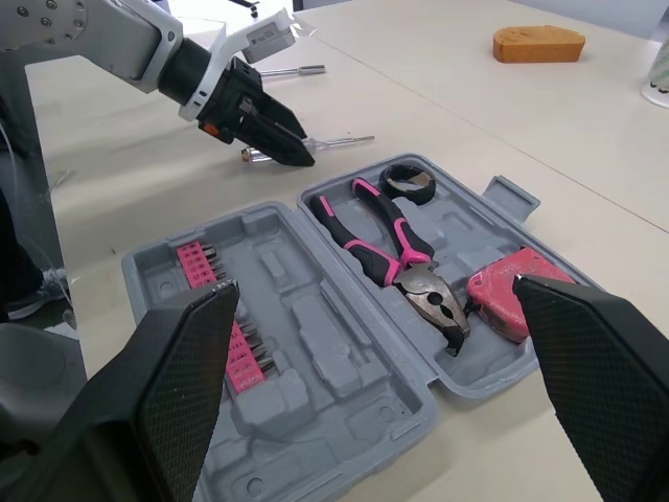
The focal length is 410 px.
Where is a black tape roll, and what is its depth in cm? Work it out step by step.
Position in the image: (393, 182)
Opposite edges: (381, 176), (435, 190)
Size in pixels = √((435 − 381)² + (190 − 176)²) = 56 px
Actual size ≈ 4.4 cm
Depth = focal length × actual size / size in pixels = 410 × 4.4 / 56 = 32.2 cm
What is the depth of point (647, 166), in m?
0.37
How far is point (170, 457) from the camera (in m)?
0.06
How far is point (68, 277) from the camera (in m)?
0.29
